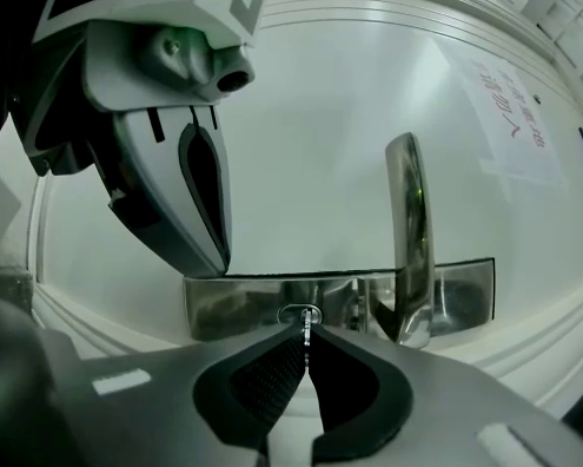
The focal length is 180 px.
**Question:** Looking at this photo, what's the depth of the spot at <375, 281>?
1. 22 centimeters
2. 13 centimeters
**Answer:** 2

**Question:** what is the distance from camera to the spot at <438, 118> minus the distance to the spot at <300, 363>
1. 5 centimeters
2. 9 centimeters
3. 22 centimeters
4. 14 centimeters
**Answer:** 1

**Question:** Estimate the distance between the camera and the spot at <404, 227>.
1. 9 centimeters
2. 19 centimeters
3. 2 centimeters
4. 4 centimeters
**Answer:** 1

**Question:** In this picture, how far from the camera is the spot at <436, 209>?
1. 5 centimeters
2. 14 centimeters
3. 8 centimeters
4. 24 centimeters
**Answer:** 2

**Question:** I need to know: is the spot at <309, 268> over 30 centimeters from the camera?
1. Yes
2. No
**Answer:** 2

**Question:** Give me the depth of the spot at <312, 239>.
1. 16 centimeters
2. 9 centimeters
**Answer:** 1

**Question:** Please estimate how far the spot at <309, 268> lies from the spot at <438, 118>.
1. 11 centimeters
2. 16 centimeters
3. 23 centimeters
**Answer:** 3

